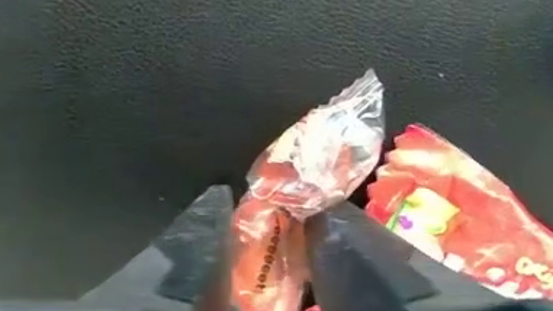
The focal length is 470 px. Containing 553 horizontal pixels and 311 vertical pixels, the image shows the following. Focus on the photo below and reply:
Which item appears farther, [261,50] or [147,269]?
[261,50]

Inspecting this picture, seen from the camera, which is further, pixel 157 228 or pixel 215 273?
pixel 157 228

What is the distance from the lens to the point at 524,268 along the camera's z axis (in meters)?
0.097

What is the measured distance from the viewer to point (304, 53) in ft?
0.307

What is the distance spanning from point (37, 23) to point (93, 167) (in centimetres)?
3.2

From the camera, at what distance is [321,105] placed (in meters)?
0.097

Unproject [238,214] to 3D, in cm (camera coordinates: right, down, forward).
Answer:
(-0.7, 1.1, 8.9)

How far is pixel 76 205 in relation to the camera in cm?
10.5

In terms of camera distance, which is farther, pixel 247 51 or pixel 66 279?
pixel 66 279

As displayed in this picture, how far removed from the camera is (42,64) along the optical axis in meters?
0.092

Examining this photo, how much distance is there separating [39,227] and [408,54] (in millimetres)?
91

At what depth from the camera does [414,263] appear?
0.237 ft

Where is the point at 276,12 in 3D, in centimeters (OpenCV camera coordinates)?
(0.0, -2.8, 9.0)

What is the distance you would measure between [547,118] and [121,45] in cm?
8.8

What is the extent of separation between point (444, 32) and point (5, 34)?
0.288 ft

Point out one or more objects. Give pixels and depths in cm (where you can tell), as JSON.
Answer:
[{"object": "larger red packet", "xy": [468, 227], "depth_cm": 9.6}, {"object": "clear twisted wrapper", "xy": [304, 176]}]

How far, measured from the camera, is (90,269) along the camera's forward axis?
11.3 centimetres

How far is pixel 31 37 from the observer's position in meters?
0.090
